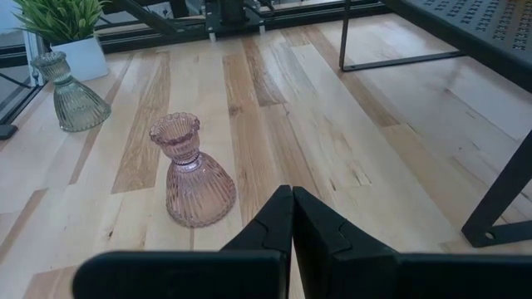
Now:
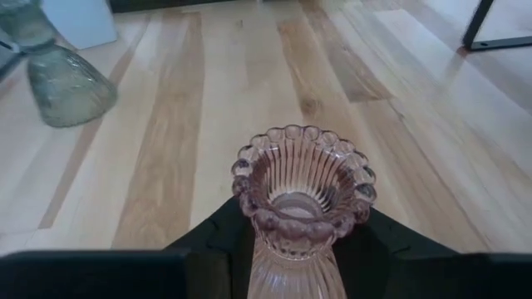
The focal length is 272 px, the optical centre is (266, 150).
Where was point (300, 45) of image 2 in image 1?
[236, 72]
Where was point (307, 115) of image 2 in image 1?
[232, 116]
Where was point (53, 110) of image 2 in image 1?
[69, 121]
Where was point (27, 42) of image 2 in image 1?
[56, 79]
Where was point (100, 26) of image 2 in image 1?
[96, 65]
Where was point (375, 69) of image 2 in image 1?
[281, 86]
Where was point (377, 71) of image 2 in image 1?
[282, 87]
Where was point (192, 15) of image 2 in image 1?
[164, 53]
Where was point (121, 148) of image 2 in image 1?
[115, 141]
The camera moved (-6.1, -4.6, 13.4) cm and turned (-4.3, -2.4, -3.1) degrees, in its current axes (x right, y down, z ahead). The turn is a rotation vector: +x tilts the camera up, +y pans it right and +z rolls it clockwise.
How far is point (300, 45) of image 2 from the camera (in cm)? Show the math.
Match in image 1: (236, 72)
Lens distortion: small
Corrected for the turn = (236, 72) rotated by (4.3, 2.4, 3.1) degrees = (252, 48)
Shift in x = 252 - 300 = -48 px
Pixels from centre = 252 - 266 = -14 px
Depth = (focal length * move right - pixels from centre * move ahead) / shift = (272 * (-6.1) - (-14) * 13.4) / (-48) = (-1659.2 - (-187.6)) / (-48) = -1471.6 / (-48) = 30.7 cm
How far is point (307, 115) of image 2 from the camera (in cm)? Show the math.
Match in image 1: (232, 116)
Lens distortion: small
Corrected for the turn = (232, 116) rotated by (4.3, 2.4, 3.1) degrees = (246, 94)
Shift in x = 246 - 307 = -61 px
Pixels from centre = 246 - 266 = -20 px
Depth = (focal length * move right - pixels from centre * move ahead) / shift = (272 * (-6.1) - (-20) * 13.4) / (-61) = (-1659.2 - (-268)) / (-61) = -1391.2 / (-61) = 22.8 cm
